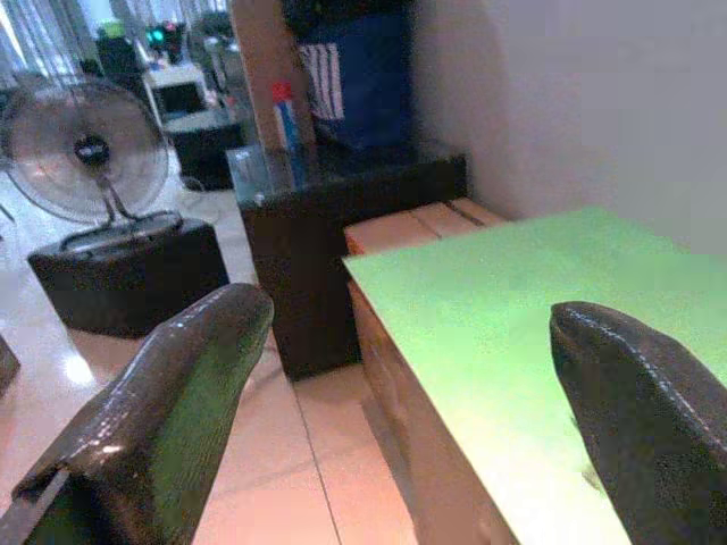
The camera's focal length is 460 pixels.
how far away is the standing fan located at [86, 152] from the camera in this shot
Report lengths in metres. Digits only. 1.271
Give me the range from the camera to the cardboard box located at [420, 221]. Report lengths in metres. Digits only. 0.967
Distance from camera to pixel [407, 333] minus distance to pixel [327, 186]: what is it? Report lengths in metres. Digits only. -0.450
